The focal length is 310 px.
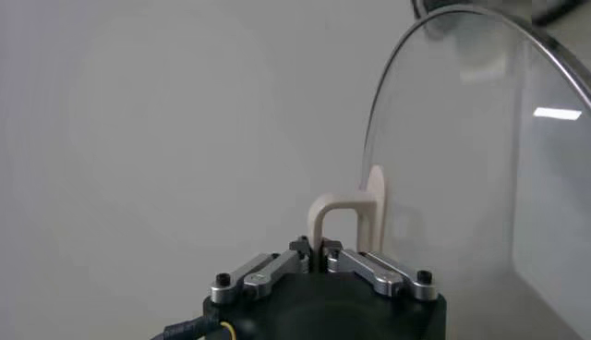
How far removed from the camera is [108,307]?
0.76 metres

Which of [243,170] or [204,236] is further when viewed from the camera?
[204,236]

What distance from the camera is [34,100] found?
0.64m

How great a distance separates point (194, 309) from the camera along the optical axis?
2.392 ft

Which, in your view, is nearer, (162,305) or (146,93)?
(146,93)

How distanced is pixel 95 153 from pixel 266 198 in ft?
1.27

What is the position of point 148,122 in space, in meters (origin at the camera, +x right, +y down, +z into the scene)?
(-0.305, -0.108, 0.627)

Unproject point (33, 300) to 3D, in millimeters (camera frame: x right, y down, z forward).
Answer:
(-674, 323, 777)

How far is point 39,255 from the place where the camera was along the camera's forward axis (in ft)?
2.43

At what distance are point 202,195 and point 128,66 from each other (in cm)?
29.4

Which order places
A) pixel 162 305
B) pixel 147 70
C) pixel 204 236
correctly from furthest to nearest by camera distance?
pixel 162 305, pixel 204 236, pixel 147 70

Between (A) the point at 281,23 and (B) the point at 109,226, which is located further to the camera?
(B) the point at 109,226

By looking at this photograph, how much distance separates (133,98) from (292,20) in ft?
1.16

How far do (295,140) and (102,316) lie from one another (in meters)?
0.68

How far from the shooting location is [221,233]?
0.67 m

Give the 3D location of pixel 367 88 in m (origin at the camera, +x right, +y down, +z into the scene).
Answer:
(0.130, -0.157, 0.553)

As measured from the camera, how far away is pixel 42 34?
0.60 m

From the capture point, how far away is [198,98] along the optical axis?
601mm

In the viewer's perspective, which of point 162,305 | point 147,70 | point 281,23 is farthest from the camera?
point 162,305

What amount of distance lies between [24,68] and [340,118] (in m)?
0.66

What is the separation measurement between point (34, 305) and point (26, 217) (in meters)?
0.25

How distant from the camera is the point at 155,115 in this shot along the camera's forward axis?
0.62m

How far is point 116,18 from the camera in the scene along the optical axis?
1.888ft
